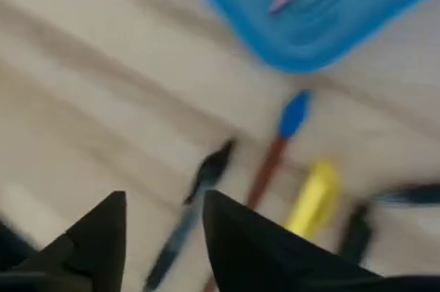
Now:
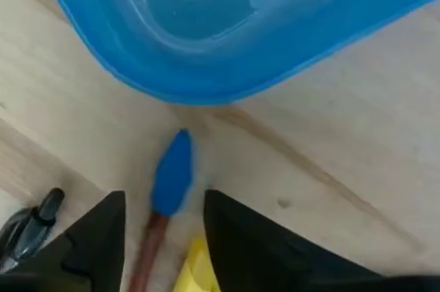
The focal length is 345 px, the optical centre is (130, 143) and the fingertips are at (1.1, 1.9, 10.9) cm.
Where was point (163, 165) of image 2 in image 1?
[286, 111]
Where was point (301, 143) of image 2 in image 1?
[383, 95]
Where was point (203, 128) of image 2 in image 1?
[309, 89]
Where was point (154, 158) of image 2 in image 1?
[279, 108]
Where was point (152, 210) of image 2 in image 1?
[277, 137]
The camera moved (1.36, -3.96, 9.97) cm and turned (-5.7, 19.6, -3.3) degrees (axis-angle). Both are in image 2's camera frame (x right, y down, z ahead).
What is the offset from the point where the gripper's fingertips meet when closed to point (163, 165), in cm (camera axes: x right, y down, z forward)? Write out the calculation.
Same point in image 1: (286, 111)
Lens distortion: small
With the camera's turn undone = (286, 111) rotated by (5.7, -19.6, 3.3) degrees = (162, 85)
Shift in y = 85 - 165 = -80 px
Pixels from centre = 85 - 143 = -58 px
Depth = (focal length · move down - pixels from centre · move ahead) / shift = (345 · (-3.96) - (-58) · 9.97) / (-80) = (-1366.2 - (-578.26)) / (-80) = -787.94 / (-80) = 9.8 cm
Right of the camera = (x - centre x) · depth / focal length = (163 - 130) · 9.8 / 345 = 0.9 cm
Down from the camera = (y - centre y) · depth / focal length = (165 - 143) · 9.8 / 345 = 0.6 cm
From the fingertips = (right, down, depth) - fingertips = (0.9, 0.6, 9.8) - (1.1, 1.9, 10.9) = (-0.2, -1.3, -1.1) cm
Would the fingertips close on that exact spot? maybe
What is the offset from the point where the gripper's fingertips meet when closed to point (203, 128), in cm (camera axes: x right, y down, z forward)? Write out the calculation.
Same point in image 1: (309, 89)
Lens distortion: small
With the camera's turn undone = (309, 89) rotated by (5.7, -19.6, 3.3) degrees = (183, 67)
Shift in y = 67 - 128 = -61 px
Pixels from centre = 67 - 143 = -76 px
Depth = (focal length · move down - pixels from centre · move ahead) / shift = (345 · (-3.96) - (-76) · 9.97) / (-61) = (-1366.2 - (-757.72)) / (-61) = -608.48 / (-61) = 10.0 cm
Right of the camera = (x - centre x) · depth / focal length = (203 - 130) · 10.0 / 345 = 2.1 cm
Down from the camera = (y - centre y) · depth / focal length = (128 - 143) · 10.0 / 345 = -0.4 cm
From the fingertips = (right, down, depth) - fingertips = (2.1, -0.4, 10.0) - (1.1, 1.9, 10.9) = (1.0, -2.3, -0.9) cm
Would the fingertips close on that exact spot? no
